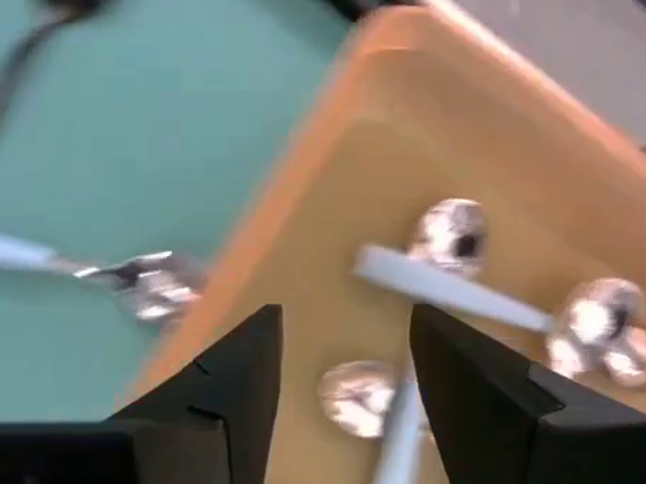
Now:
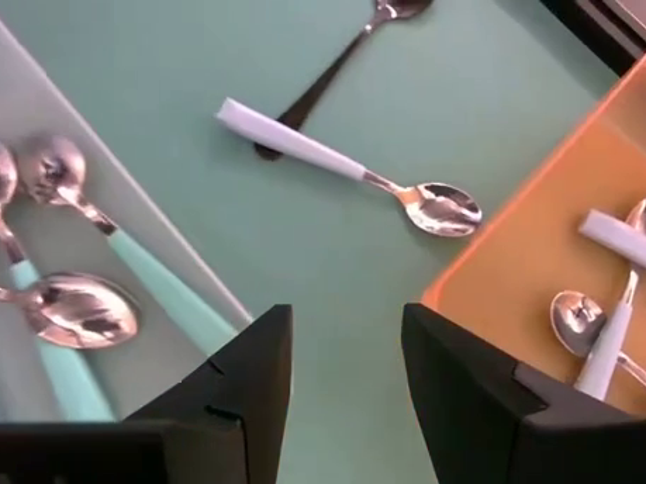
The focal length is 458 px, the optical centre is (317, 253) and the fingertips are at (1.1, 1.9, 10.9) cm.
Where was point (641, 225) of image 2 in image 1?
[430, 253]
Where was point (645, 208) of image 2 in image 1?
[432, 229]
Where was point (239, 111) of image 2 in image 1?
out of view
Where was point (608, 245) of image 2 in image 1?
[392, 288]
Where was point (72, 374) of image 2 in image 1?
out of view
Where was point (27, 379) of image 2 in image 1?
out of view
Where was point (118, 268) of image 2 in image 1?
out of view
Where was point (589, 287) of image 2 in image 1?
[374, 351]
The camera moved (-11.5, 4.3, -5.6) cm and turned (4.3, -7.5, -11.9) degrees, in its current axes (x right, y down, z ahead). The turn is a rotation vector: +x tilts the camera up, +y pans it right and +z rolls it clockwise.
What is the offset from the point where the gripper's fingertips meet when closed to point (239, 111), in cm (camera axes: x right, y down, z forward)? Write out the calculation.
In image 1: out of view, so can't triangulate
Depth by eye ≈ 25.9 cm
Right of the camera = (x − centre x) × depth ÷ focal length = (239 − 317) × 25.9 ÷ 458 = -4.4 cm
Down from the camera = (y − centre y) × depth ÷ focal length = (111 − 253) × 25.9 ÷ 458 = -8.0 cm
Offset = (right, down, depth) − fingertips = (-4.4, -8.0, 25.9) − (1.1, 1.9, 10.9) = (-5.5, -9.9, 15.0) cm
Is that point where the fingertips would close? no
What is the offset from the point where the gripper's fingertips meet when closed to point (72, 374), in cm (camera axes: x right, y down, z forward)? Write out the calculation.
In image 1: out of view, so can't triangulate
Depth by eye ≈ 22.8 cm
Right of the camera = (x − centre x) × depth ÷ focal length = (72 − 317) × 22.8 ÷ 458 = -12.2 cm
Down from the camera = (y − centre y) × depth ÷ focal length = (374 − 253) × 22.8 ÷ 458 = 6.0 cm
Offset = (right, down, depth) − fingertips = (-12.2, 6.0, 22.8) − (1.1, 1.9, 10.9) = (-13.3, 4.1, 11.9) cm
Is that point where the fingertips would close? no
